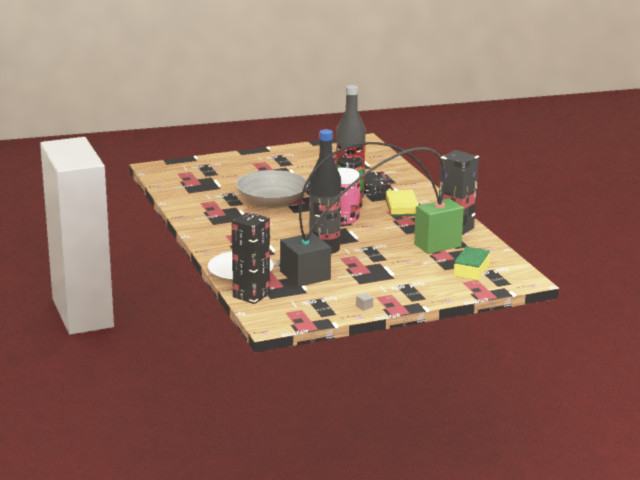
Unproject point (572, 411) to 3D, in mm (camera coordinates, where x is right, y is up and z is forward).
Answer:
(783, -532, 4309)

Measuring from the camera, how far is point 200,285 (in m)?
5.073

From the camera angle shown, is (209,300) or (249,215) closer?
(249,215)

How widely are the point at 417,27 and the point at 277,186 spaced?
126.24 inches

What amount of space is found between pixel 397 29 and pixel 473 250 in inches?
140.33

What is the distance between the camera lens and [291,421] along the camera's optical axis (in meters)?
4.240

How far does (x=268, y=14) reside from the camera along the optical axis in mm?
6499

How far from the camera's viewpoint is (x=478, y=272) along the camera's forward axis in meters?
3.223

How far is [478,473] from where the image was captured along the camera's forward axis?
3997 mm

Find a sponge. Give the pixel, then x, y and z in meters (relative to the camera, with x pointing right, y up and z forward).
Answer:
(471,263), at (0.352, -0.055, 3.226)

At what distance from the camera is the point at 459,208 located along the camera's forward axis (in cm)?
335.1

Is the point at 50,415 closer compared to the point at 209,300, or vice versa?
the point at 50,415

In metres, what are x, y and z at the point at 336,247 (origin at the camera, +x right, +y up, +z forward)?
(0.040, -0.018, 3.357)

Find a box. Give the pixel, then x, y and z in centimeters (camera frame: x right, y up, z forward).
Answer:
[461,184], at (34.6, 13.6, 339.6)

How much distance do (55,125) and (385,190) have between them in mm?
3114

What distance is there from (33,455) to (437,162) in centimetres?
272.6

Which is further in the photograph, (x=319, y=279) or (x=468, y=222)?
(x=468, y=222)

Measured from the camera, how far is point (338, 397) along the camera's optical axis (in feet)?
14.339

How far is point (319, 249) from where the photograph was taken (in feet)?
10.426
